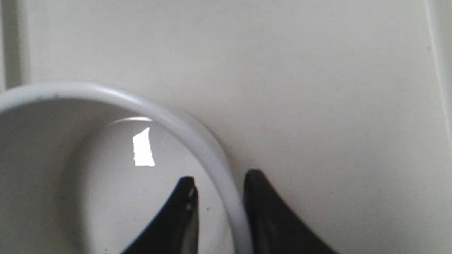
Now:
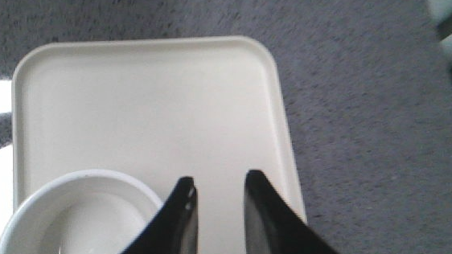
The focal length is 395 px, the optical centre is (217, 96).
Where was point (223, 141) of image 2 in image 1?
[336, 35]
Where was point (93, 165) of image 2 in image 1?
[123, 70]
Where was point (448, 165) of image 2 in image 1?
out of view
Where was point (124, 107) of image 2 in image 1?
out of view
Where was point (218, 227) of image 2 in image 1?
[321, 175]
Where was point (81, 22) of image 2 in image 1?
out of view
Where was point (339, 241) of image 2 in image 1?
out of view
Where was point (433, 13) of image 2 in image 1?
out of view
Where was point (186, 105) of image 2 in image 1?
out of view
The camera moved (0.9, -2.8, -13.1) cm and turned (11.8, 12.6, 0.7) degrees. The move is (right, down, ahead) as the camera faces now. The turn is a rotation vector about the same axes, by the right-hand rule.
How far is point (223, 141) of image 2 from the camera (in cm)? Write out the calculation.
Match in image 1: (336, 35)
Lens distortion: small
With the camera's turn undone = (336, 35) rotated by (-11.8, -12.6, -0.7) degrees = (245, 117)
Disparity in y = 117 − 141 = -24 px
Pixels from centre = 117 − 96 = 21 px
Depth = (focal length × move down − pixels from centre × move ahead) ÷ disparity = (395 × (-2.8) − 21 × (-13.1)) ÷ (-24) = (-1106 − (-275.1)) ÷ (-24) = -830.9 ÷ (-24) = 34.6 cm
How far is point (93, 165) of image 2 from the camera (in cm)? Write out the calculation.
Match in image 1: (123, 70)
Lens distortion: small
With the camera's turn undone = (123, 70) rotated by (-11.8, -12.6, -0.7) degrees = (23, 155)
Disparity in x = 23 − 93 = -70 px
Pixels from centre = 23 − 217 = -194 px
Depth = (focal length × move right − pixels from centre × move ahead) ÷ disparity = (395 × 0.9 − (-194) × (-13.1)) ÷ (-70) = (355.5 − 2541.4) ÷ (-70) = -2185.9 ÷ (-70) = 31.2 cm
